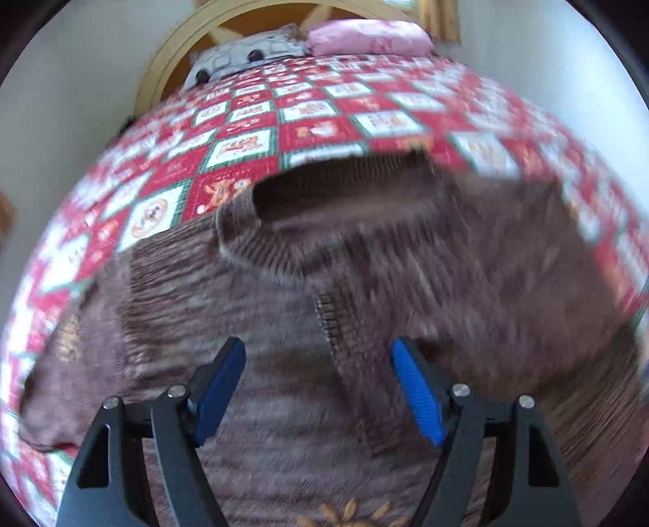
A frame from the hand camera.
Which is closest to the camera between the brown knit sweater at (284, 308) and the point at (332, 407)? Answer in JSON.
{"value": "point at (332, 407)"}

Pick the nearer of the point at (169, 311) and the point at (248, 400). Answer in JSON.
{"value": "point at (248, 400)"}

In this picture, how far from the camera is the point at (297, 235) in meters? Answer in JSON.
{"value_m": 0.168}

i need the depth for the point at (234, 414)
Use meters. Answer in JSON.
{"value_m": 0.111}

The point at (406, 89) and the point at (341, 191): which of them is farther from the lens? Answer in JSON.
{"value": "point at (406, 89)"}

